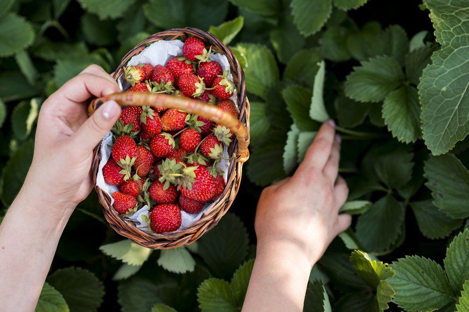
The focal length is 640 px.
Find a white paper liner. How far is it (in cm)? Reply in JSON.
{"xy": [155, 59], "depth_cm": 66.5}
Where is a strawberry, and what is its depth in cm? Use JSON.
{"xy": [197, 183], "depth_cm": 60.8}
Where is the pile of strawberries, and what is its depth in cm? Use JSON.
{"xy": [170, 141], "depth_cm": 63.6}
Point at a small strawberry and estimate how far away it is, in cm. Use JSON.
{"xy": [165, 218], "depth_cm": 61.5}
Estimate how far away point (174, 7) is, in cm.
83.9
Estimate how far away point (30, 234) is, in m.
0.595
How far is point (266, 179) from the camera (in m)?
0.768
